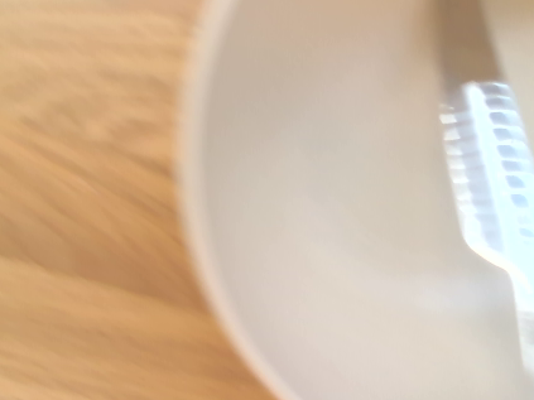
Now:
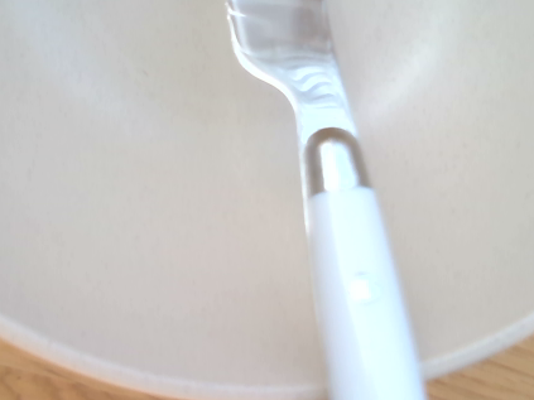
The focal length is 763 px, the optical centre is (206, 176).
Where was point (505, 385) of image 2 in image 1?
out of view
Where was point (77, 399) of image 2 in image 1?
out of view
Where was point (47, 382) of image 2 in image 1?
out of view
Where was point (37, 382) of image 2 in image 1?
out of view
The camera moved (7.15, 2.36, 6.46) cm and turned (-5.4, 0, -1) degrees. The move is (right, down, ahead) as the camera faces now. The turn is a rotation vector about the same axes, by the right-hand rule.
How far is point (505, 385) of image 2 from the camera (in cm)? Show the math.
In image 1: out of view, so can't triangulate
Estimated depth ≈ 24.4 cm
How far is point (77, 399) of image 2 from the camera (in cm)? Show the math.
In image 1: out of view, so can't triangulate
Estimated depth ≈ 23.4 cm
